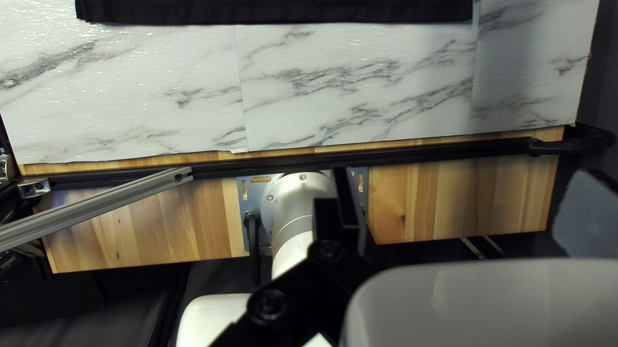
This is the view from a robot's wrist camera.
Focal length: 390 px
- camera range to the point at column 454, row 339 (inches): 2.6
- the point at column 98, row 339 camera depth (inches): 34.8
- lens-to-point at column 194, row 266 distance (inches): 45.0
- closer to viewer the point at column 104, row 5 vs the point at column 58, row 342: point at column 104, row 5
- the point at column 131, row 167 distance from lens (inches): 20.6
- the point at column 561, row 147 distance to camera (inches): 21.2
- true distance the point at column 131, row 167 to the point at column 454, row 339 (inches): 20.9
